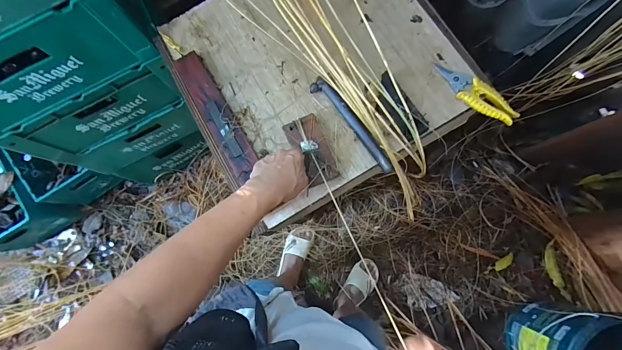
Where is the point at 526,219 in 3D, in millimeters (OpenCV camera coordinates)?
(838, 175, 1204)

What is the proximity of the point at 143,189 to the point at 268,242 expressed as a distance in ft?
2.038

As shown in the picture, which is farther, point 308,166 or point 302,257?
point 302,257

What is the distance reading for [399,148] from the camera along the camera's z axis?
54.9 centimetres

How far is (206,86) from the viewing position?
599mm

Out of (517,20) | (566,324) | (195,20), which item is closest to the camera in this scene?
(195,20)

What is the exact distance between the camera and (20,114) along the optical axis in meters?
0.705

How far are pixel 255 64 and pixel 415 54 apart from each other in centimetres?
30.5

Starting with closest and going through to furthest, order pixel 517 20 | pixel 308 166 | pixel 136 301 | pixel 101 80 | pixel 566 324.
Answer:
pixel 136 301 → pixel 308 166 → pixel 101 80 → pixel 566 324 → pixel 517 20

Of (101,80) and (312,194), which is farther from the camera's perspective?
(101,80)

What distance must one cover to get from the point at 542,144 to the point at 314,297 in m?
1.045

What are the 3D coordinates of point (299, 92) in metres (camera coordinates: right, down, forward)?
(-0.022, -0.159, 0.593)

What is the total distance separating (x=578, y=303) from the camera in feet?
3.738

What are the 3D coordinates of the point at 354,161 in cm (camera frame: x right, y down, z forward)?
(7.9, -2.5, 55.9)

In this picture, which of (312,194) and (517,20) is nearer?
(312,194)

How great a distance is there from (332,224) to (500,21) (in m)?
0.969

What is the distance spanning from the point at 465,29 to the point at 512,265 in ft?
3.045

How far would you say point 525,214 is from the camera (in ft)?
3.949

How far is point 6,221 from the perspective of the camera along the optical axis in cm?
109.0

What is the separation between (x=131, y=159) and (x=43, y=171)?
415mm

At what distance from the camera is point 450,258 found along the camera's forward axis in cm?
120.7

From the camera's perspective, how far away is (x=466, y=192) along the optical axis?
124.6 cm

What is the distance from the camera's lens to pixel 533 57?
3.115 feet
